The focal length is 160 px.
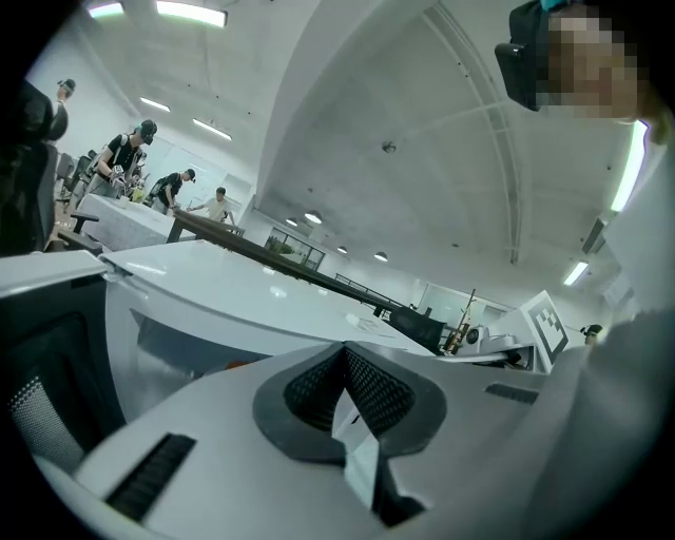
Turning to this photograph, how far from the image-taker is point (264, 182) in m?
3.057

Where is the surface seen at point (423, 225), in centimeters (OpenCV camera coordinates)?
(185.5, -93.5, 317.8)

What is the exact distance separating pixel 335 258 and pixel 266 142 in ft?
14.888

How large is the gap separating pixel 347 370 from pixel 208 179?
17.362 ft

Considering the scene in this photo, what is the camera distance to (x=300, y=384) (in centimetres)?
6.8

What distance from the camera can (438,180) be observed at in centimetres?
205.8

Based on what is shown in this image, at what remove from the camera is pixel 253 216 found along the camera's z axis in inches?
199.57

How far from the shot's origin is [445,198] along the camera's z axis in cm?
228.8

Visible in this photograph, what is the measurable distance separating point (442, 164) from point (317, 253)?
4.735 meters

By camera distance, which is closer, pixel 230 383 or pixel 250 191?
pixel 230 383

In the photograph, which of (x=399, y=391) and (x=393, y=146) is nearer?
(x=399, y=391)

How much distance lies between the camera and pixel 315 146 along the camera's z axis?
243.8 centimetres

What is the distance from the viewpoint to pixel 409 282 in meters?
5.593

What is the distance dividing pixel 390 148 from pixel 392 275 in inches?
175.92

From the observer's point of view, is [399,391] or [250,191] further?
[250,191]

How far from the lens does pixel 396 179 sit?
8.088 feet

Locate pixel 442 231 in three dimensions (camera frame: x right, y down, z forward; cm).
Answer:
(224.9, -78.9, 305.0)

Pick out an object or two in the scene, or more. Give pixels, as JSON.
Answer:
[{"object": "orange food", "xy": [237, 364]}]
